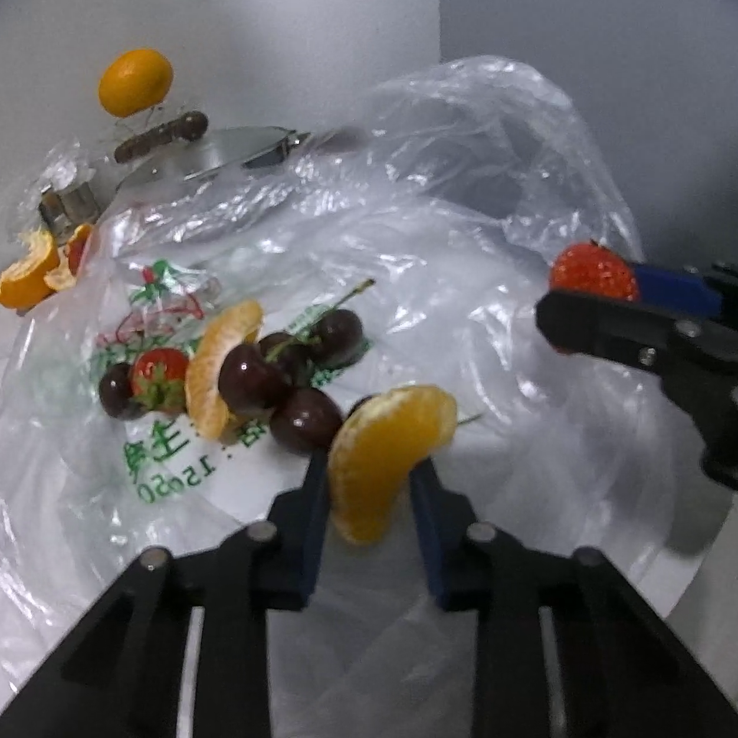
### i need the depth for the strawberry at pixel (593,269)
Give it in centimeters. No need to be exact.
Around 10 cm

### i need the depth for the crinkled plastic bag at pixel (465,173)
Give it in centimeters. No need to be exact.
Around 16 cm

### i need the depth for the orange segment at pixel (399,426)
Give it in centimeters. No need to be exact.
Around 11 cm

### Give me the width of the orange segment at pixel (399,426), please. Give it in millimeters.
Around 25 mm

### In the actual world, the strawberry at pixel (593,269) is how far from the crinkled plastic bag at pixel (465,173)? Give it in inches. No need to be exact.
Around 4 in

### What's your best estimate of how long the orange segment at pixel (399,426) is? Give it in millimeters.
Around 53 mm

